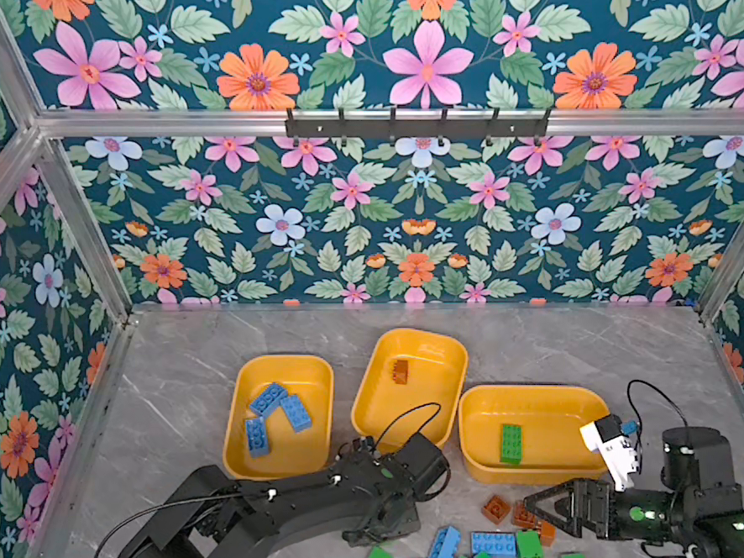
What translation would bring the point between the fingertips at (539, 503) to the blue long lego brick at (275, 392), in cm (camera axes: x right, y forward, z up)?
-38.4, 28.4, 12.7
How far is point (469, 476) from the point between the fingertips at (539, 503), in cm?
20.1
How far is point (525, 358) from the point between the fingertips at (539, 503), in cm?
41.1
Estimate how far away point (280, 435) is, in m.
1.025
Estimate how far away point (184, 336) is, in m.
1.175
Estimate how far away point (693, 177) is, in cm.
104.2
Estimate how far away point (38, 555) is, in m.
0.963
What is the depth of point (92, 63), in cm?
88.8
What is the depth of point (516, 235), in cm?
114.3
